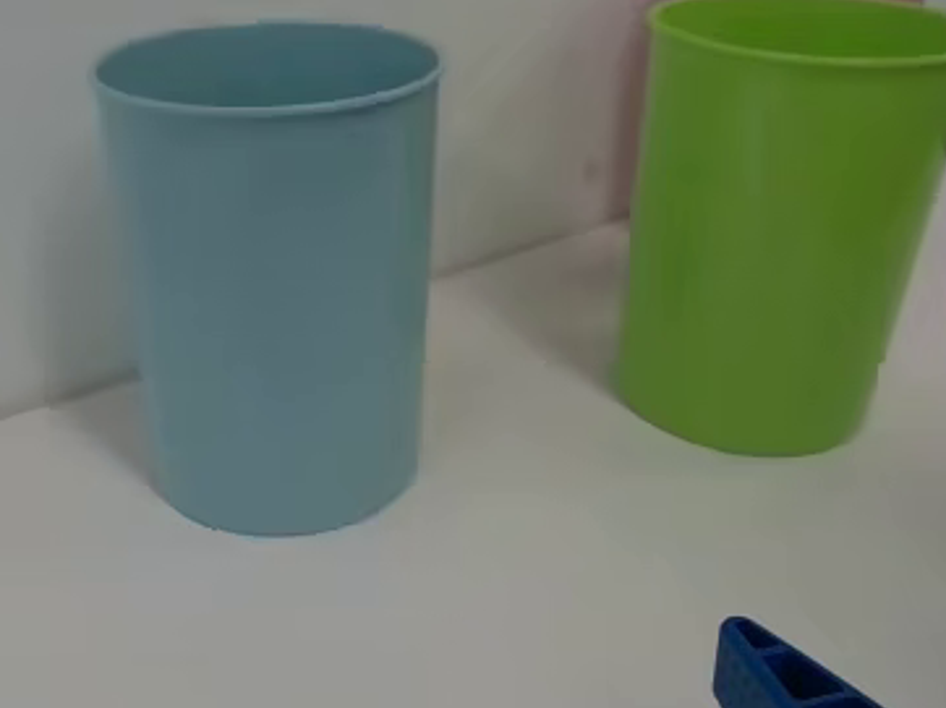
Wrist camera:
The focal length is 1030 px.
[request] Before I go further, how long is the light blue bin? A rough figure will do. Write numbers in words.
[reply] Twenty-seven centimetres.
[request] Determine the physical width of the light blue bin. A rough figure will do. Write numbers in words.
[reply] Fourteen centimetres.
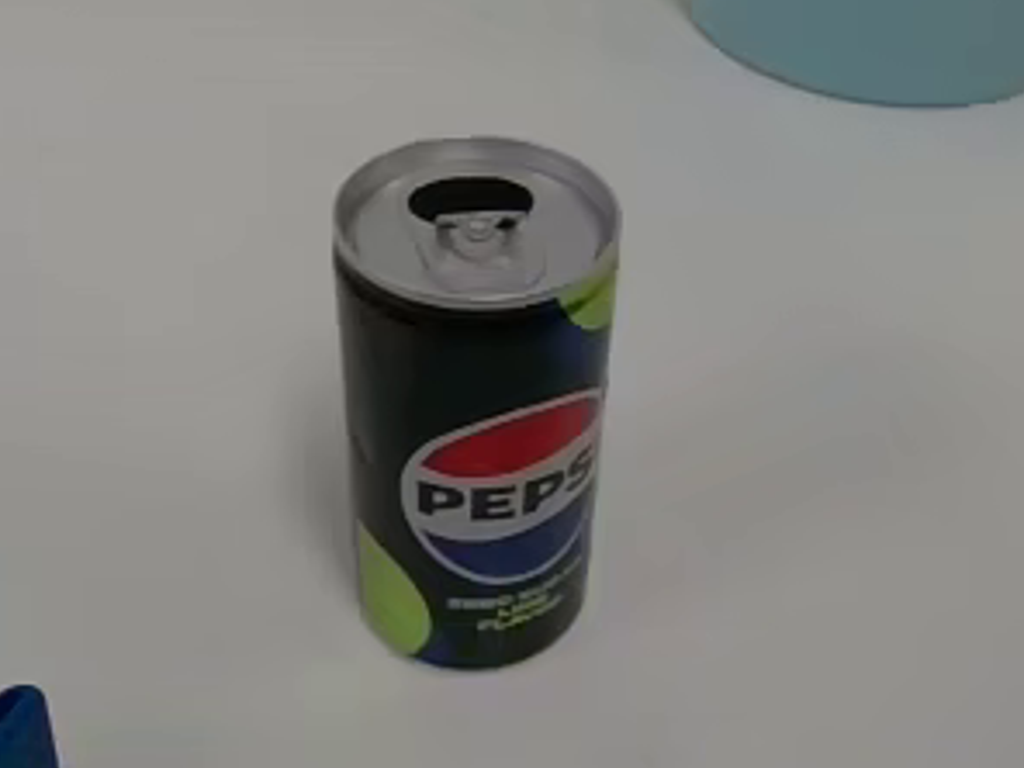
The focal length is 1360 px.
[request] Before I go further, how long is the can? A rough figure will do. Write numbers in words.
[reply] Eleven centimetres.
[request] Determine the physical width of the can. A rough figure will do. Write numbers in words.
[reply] Five centimetres.
